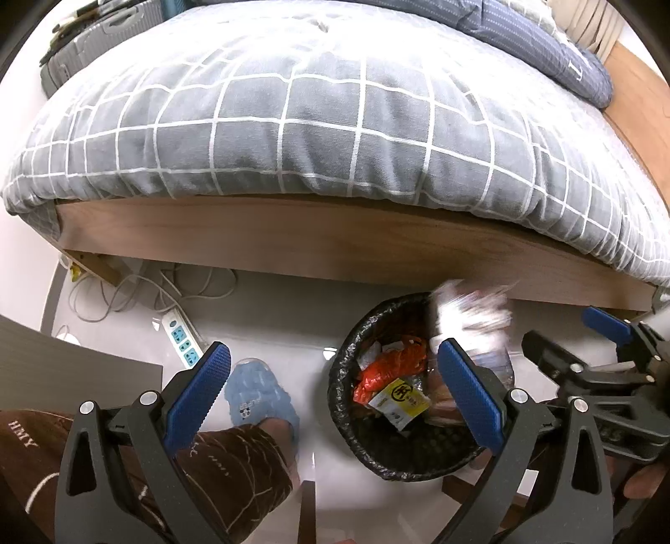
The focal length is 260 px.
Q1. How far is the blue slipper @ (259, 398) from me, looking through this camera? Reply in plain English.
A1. Roughly 47.1cm.

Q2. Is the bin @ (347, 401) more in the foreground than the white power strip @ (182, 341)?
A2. yes

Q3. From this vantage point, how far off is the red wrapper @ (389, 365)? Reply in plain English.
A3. The camera is 45.3cm from the red wrapper @ (389, 365).

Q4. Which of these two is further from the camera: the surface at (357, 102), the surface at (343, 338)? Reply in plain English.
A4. The surface at (343, 338) sits farther back.

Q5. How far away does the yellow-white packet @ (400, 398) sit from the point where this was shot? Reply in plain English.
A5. The yellow-white packet @ (400, 398) sits about 43.8cm away.

